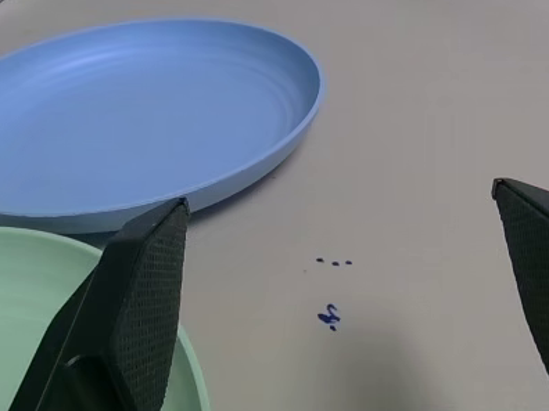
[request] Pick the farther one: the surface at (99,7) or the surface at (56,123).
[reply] surface at (99,7)
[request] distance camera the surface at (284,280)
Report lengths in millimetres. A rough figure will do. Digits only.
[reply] 209
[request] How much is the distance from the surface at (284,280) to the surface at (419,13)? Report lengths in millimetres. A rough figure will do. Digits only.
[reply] 287
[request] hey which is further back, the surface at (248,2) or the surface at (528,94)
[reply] surface at (248,2)
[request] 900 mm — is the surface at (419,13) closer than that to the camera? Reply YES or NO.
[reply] YES
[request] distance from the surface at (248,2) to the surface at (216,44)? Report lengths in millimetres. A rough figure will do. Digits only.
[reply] 99
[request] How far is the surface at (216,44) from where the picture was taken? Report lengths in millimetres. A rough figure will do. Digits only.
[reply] 355
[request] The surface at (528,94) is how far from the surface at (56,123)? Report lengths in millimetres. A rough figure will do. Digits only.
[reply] 269
